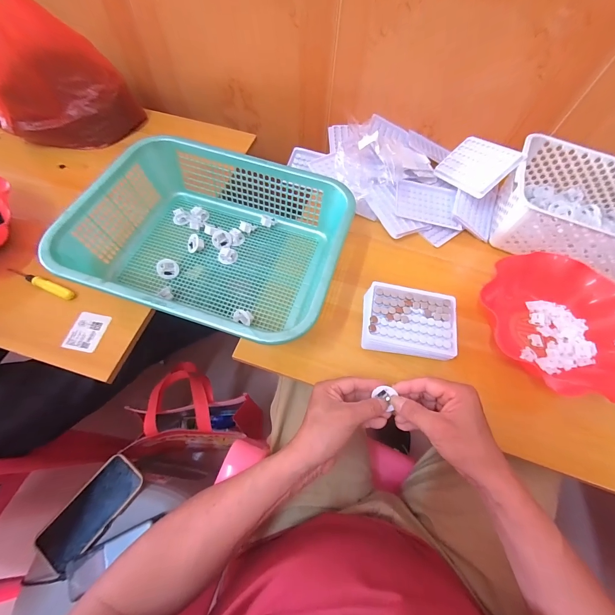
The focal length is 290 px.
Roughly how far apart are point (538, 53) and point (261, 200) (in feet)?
1.724

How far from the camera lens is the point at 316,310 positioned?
36.2 centimetres

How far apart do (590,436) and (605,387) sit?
73 mm

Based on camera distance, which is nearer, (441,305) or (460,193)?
(441,305)

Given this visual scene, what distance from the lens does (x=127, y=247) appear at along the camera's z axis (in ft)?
1.661

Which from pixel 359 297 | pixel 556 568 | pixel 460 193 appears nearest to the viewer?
pixel 556 568

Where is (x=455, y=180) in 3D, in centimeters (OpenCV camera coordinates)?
(28.8, -24.6, 55.9)

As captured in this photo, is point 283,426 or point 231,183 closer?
point 283,426

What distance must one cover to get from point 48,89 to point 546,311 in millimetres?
976

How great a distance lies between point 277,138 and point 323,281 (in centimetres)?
58.9

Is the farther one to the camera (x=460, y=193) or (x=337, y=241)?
(x=460, y=193)

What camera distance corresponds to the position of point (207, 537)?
285mm

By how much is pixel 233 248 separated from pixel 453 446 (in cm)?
43.0

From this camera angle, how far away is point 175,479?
566 mm

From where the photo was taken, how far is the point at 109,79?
59.5cm

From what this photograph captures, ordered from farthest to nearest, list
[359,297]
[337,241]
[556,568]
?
[359,297] → [337,241] → [556,568]

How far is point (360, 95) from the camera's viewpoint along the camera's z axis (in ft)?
2.034

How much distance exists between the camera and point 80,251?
1.423ft

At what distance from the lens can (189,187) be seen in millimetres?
556

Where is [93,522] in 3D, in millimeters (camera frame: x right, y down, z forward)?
(-370, 372, 497)

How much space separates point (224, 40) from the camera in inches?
24.13

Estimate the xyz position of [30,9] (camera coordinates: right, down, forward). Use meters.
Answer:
(-0.473, -0.510, 0.492)

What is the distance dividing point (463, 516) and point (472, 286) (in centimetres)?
35.8
